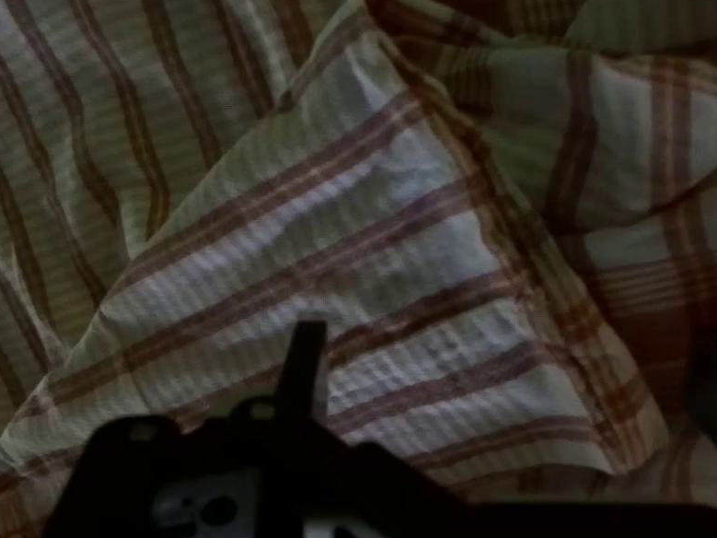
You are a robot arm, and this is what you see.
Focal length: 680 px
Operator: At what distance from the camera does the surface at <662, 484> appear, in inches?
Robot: 7.5
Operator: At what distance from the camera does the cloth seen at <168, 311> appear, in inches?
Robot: 9.6
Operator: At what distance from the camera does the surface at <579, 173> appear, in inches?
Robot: 7.2
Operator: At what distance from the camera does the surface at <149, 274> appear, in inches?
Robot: 9.6
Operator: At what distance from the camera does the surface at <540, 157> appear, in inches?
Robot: 7.4
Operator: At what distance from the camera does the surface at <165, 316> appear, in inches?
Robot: 9.7
